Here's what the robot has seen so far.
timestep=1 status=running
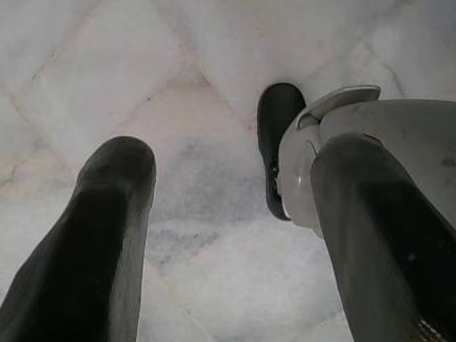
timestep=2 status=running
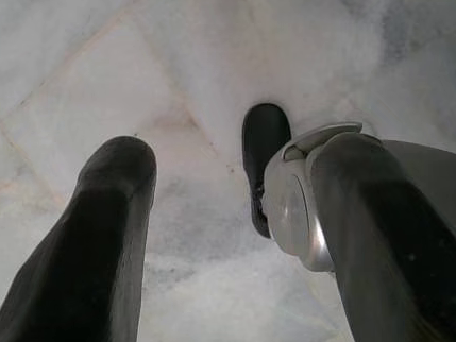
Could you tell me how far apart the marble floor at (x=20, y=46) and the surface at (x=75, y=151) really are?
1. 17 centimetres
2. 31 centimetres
1
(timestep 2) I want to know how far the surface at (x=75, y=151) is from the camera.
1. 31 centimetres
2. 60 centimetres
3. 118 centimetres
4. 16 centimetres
2
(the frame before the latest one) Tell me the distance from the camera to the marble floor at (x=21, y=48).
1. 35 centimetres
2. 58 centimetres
2
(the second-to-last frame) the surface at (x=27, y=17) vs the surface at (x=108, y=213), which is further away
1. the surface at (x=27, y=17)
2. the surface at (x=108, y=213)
1
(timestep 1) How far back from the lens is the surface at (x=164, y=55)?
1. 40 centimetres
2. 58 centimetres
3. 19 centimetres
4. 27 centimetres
2
